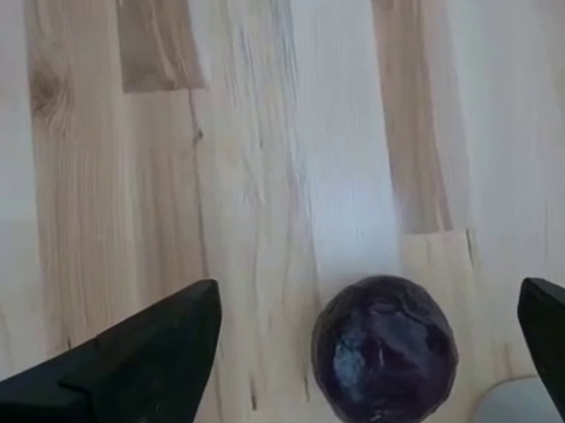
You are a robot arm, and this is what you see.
Query: check: width of the dark purple round < 4 cm? Write 1 for yes and 0 for no.
Result: 0
